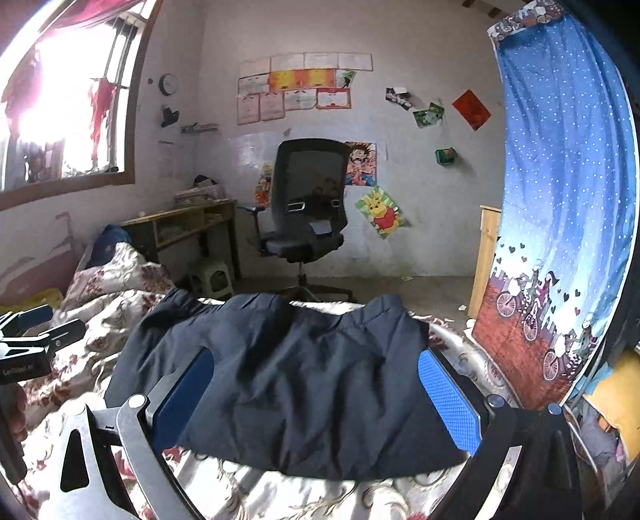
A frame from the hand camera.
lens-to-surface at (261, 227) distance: 7 feet
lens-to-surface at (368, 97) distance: 5 feet
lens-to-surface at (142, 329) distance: 1 foot
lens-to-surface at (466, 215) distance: 6 feet
